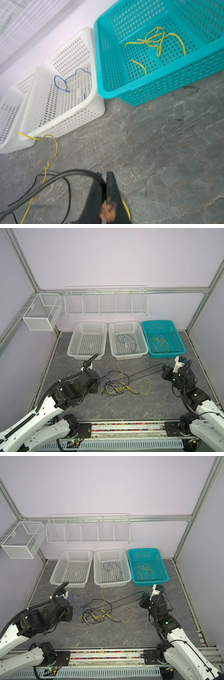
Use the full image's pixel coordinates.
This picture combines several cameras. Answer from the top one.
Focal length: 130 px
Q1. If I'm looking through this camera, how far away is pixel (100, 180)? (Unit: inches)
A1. 3.3 inches

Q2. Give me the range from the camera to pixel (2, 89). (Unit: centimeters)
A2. 66.7 centimeters

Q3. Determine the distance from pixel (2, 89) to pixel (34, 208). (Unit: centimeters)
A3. 64.6 centimeters

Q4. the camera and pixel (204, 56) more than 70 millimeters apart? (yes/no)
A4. yes

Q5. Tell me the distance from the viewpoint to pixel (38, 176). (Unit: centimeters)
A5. 37.2 centimeters

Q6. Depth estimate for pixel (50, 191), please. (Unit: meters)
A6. 0.326 meters

